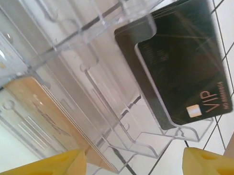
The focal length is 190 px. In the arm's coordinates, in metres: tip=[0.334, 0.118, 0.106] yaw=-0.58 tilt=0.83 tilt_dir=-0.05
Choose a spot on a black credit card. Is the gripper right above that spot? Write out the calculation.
Black credit card: at (183, 58)
Going straight down, the gripper lands at: (61, 125)
Error right in the image ~ 0.038 m
Error up in the image ~ 0.050 m
Image right, in the arm's axes = (cos(yaw), sin(yaw)) = (cos(-0.58), sin(-0.58)) = (0.836, -0.548)
Image up, in the arm's axes = (-sin(yaw), cos(yaw)) = (0.548, 0.836)
Move = error right * image right + error up * image up = 0.038 * (0.836, -0.548) + 0.050 * (0.548, 0.836) = (0.059, 0.021) m
Target = tip + move = (0.334, 0.118) + (0.059, 0.021) = (0.393, 0.139) m
Distance to move = sqrt(0.059**2 + 0.021**2) = 0.063 m
Lined up (within 0.02 m)? 0.063 >= 0.02, so no
